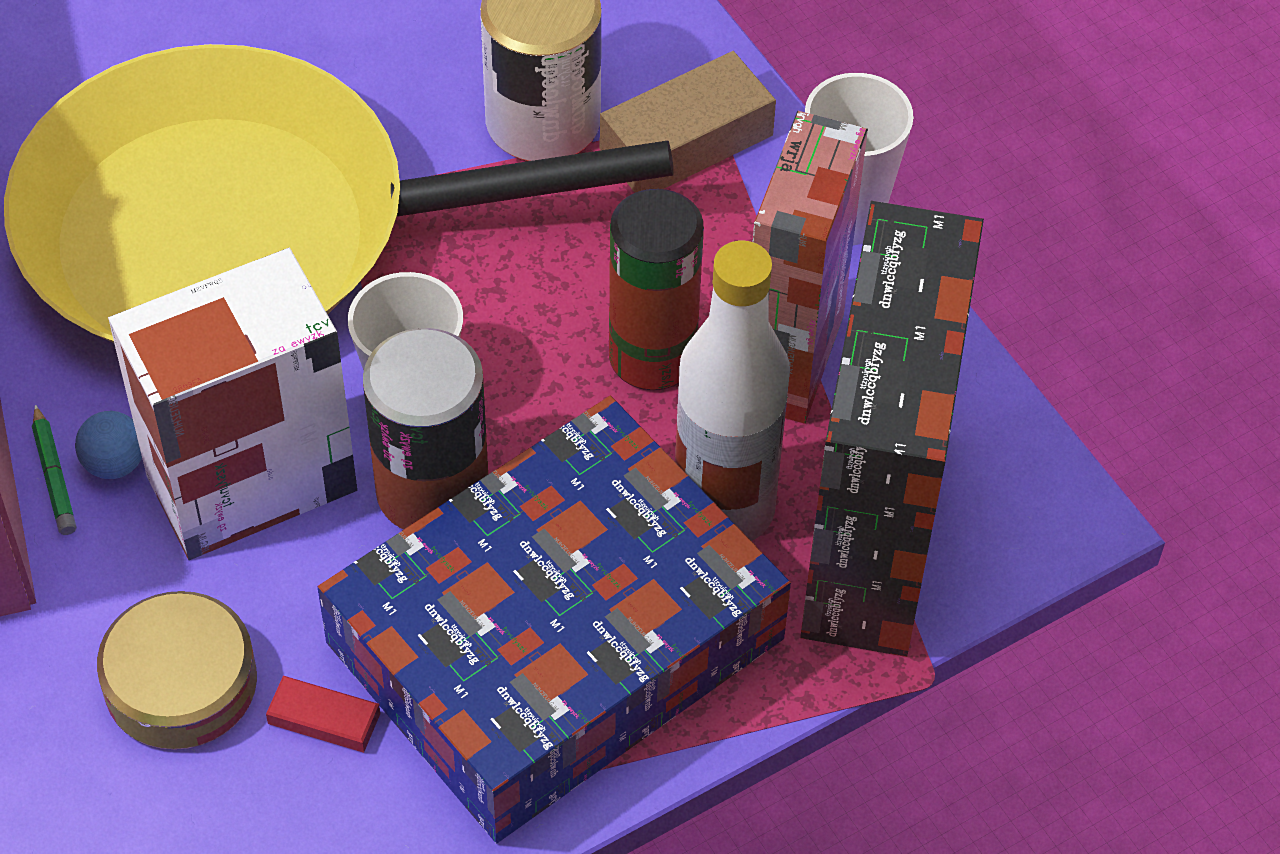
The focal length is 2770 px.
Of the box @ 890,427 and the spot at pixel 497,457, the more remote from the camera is the spot at pixel 497,457.
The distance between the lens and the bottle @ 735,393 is 4.9 feet.
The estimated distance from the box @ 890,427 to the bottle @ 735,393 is 0.4 feet.
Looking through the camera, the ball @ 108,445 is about 5.2 feet away.
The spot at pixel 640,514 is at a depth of 5.0 feet.
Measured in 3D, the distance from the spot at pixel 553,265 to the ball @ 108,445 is 1.0 feet.
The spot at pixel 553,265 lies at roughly 5.6 feet from the camera.
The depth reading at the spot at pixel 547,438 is 5.1 feet.
